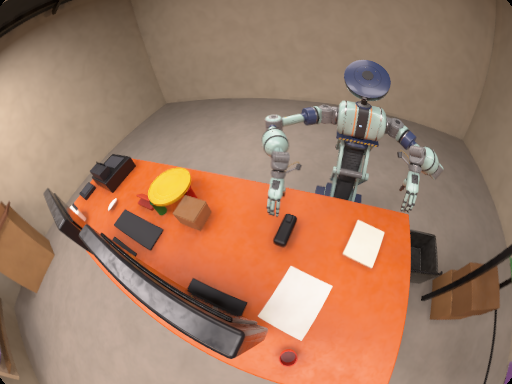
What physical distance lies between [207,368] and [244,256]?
1260mm

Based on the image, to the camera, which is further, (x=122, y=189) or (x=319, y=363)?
(x=122, y=189)

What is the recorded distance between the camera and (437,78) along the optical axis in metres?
1.971

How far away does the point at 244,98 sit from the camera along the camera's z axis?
168.61 inches

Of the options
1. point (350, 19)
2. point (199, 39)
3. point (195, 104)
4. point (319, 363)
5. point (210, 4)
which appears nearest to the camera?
point (319, 363)

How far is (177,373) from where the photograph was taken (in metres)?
1.047

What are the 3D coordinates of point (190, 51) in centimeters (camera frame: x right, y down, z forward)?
(-162.6, -348.8, 364.0)

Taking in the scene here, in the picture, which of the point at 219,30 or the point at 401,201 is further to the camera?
the point at 219,30

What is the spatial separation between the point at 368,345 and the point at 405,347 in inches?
45.79

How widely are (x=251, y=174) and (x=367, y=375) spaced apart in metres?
2.356

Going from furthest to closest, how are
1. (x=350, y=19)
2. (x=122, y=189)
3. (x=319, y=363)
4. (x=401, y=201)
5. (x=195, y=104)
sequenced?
1. (x=195, y=104)
2. (x=350, y=19)
3. (x=401, y=201)
4. (x=122, y=189)
5. (x=319, y=363)

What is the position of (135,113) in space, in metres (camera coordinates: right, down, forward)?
(-3.425, -2.231, 4.350)

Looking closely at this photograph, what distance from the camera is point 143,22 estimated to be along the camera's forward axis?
3072 mm

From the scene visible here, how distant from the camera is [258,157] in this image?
270.3cm

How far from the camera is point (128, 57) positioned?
3430 millimetres

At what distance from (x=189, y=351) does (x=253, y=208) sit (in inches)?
57.12

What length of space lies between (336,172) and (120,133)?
17.392ft

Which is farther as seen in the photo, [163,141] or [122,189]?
[163,141]

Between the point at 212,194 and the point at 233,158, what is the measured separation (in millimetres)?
1663

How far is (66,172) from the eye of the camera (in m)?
2.836

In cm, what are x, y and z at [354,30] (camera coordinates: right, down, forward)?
(175.2, -287.3, 219.7)

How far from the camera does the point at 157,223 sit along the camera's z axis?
3.615 feet

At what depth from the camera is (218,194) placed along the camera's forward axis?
1.184 meters
